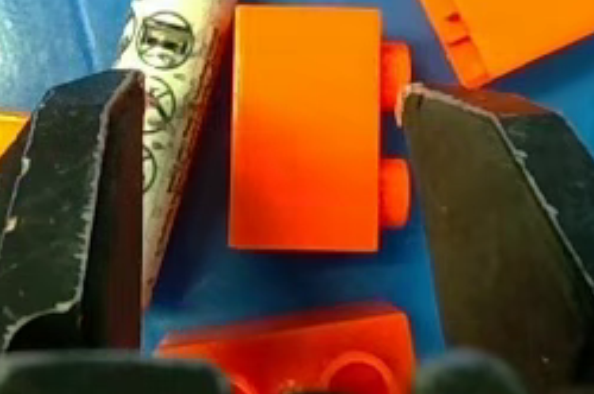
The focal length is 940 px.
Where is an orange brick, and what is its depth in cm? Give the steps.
Pixel: (310, 124)
Endpoints: (318, 250), (325, 8)
Size in the image = sqrt((325 - 318)^2 + (250 - 8)^2) = 242 px
Real size ≈ 3.0 cm
Depth = focal length * real size / size in the image = 940 * 3.0 / 242 = 11.7 cm
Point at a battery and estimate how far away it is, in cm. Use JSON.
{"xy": [172, 65], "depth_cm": 11.6}
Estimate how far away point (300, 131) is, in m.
0.114
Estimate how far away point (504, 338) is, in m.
0.089
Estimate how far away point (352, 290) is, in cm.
12.4
